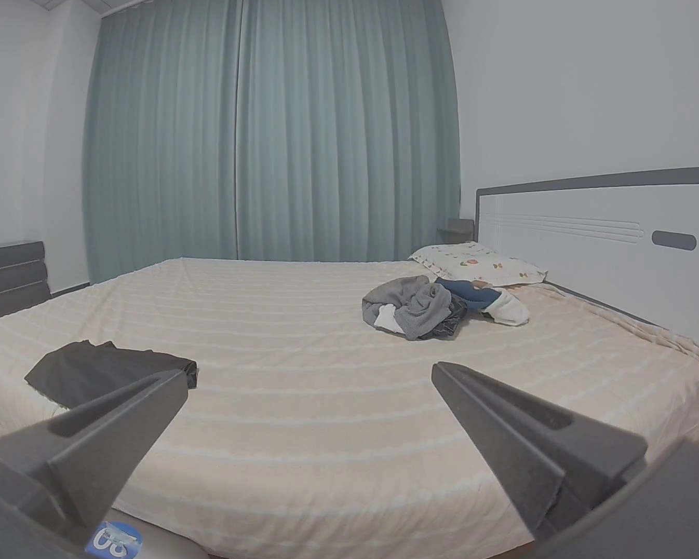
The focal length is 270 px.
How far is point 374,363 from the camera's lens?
0.589m

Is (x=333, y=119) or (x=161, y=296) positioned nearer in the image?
(x=161, y=296)

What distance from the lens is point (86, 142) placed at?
1557mm

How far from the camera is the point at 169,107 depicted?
158.4 cm

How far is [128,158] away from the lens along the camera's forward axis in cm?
165.2

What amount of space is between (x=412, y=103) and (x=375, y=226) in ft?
3.190

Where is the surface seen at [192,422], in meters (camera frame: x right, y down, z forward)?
(-0.235, 0.236, 0.360)

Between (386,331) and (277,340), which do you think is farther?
(386,331)

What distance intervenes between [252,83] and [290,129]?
49.7cm

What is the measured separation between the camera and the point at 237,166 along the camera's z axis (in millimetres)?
1772

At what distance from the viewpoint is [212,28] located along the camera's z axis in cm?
142.8

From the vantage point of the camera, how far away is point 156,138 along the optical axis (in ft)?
5.379

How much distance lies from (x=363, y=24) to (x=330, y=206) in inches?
58.97

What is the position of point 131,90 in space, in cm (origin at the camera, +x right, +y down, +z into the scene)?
(-187.8, -161.9, 149.3)

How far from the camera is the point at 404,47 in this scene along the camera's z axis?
5.277 feet

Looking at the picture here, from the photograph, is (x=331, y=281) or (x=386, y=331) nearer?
(x=386, y=331)

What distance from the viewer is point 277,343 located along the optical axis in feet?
2.124

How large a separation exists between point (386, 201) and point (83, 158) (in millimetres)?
2818

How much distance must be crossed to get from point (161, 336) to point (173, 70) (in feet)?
7.487

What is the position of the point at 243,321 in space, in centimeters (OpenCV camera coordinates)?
(-30.5, 12.8, 75.3)

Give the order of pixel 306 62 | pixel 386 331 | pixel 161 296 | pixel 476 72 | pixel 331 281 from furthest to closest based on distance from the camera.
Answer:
1. pixel 306 62
2. pixel 476 72
3. pixel 331 281
4. pixel 161 296
5. pixel 386 331

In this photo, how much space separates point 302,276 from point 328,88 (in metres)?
1.426

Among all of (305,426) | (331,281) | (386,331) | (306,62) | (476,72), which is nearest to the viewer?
(305,426)
